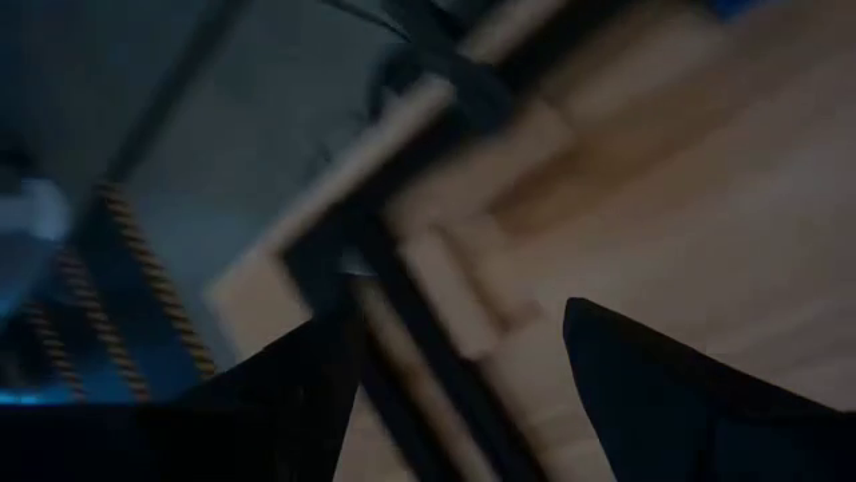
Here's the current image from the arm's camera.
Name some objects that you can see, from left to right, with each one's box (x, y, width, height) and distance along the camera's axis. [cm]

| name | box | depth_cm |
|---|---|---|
| black metal rail | [284, 217, 179, 265] | 27.9 |
| black metal rail | [356, 220, 191, 261] | 24.8 |
| black clamp | [369, 0, 146, 134] | 20.6 |
| light wooden block | [385, 99, 189, 137] | 23.8 |
| light wooden block | [401, 232, 99, 127] | 25.0 |

